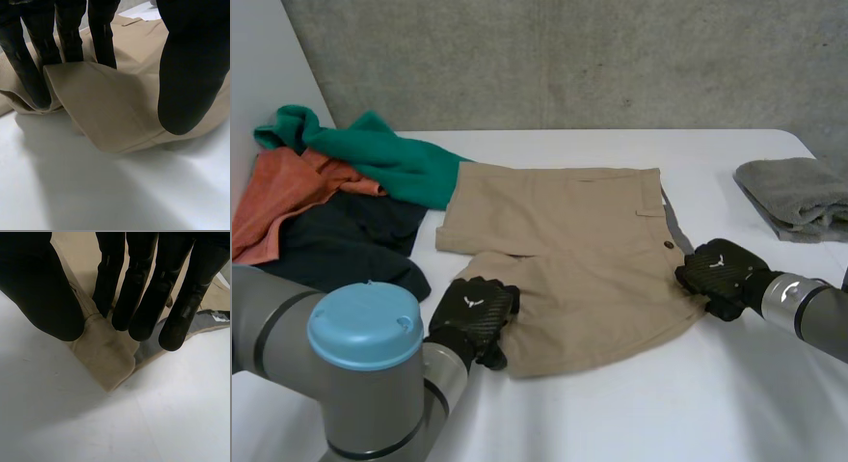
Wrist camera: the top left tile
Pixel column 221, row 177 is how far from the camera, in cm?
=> 20.1 centimeters
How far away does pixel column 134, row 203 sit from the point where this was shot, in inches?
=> 7.6 inches
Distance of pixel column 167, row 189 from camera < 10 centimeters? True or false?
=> false
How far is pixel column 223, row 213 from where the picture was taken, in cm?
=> 17.6 centimeters
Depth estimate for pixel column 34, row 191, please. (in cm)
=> 22.2 centimeters
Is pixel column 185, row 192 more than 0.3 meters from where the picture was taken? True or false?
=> false
